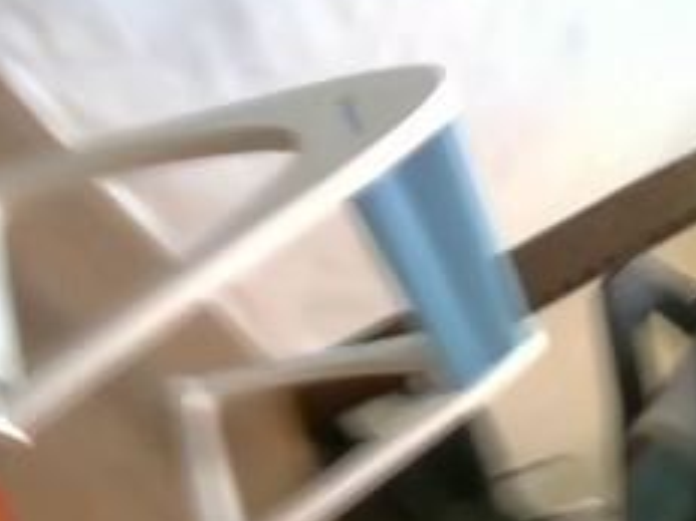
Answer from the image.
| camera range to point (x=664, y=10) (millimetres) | 955 |
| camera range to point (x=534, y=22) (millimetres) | 902 |
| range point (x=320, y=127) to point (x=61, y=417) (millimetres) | 235 |
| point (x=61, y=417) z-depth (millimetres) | 576 |
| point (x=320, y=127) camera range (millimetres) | 503 |
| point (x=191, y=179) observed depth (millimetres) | 899 |
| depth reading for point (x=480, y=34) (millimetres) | 891 |
